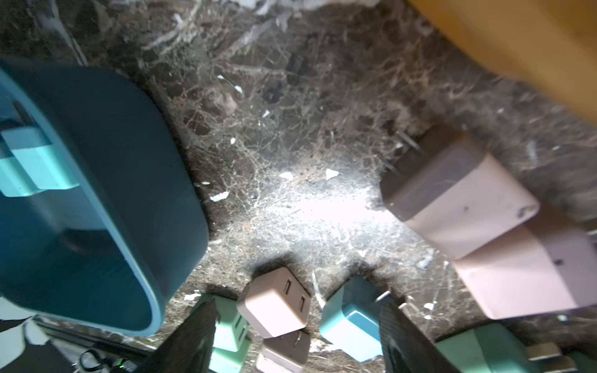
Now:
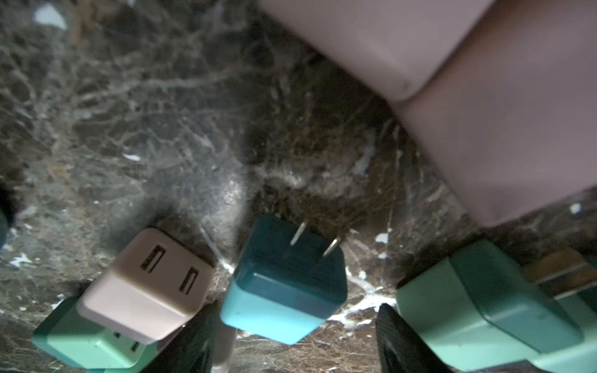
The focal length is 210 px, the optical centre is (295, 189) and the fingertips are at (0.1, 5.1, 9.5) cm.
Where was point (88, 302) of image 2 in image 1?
[248, 303]
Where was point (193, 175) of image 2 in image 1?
[322, 246]
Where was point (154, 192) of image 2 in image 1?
[295, 249]
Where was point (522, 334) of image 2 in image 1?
out of view
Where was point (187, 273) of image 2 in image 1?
[300, 298]
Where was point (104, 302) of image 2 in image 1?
[258, 305]
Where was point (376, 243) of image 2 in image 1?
[424, 308]
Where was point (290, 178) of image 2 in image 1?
[378, 260]
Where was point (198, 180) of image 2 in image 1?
[324, 249]
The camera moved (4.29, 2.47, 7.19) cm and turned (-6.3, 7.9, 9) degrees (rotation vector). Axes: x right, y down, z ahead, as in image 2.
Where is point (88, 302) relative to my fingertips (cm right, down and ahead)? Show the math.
Match in image 1: (248, 303)
Lens distortion: small
With the camera's turn undone = (248, 303) rotated by (6.3, -7.9, -9) degrees = (237, 286)
Shift in x = 237 − 88 = 149 px
Pixels from centre = 237 − 295 = -58 px
Depth = (focal length × move right − pixels from centre × move ahead) / shift = (210 × 4.29 − (-58) × 7.19) / 149 = (900.9 − (-417.02)) / 149 = 1317.92 / 149 = 8.8 cm
Right of the camera ≈ -8.7 cm
Down from the camera ≈ 4.5 cm
From the fingertips = (right, down, depth) − fingertips = (-8.7, 4.5, 8.8) − (0.1, 5.1, 9.5) = (-8.8, -0.6, -0.7) cm
Between the fingers? no
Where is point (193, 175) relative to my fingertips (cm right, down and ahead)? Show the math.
Match in image 1: (322, 246)
Lens distortion: small
With the camera's turn undone = (322, 246) rotated by (6.3, -7.9, -9) degrees = (299, 219)
Shift in x = 299 − 193 = 106 px
Pixels from centre = 299 − 295 = 4 px
Depth = (focal length × move right − pixels from centre × move ahead) / shift = (210 × 4.29 − 4 × 7.19) / 106 = (900.9 − 28.76) / 106 = 872.14 / 106 = 8.2 cm
Right of the camera = (x − centre x) × depth / focal length = (193 − 295) × 8.2 / 210 = -4.0 cm
Down from the camera = (y − centre y) × depth / focal length = (175 − 189) × 8.2 / 210 = -0.5 cm
From the fingertips = (right, down, depth) − fingertips = (-4.0, -0.5, 8.2) − (0.1, 5.1, 9.5) = (-4.1, -5.6, -1.3) cm
Between the fingers? no
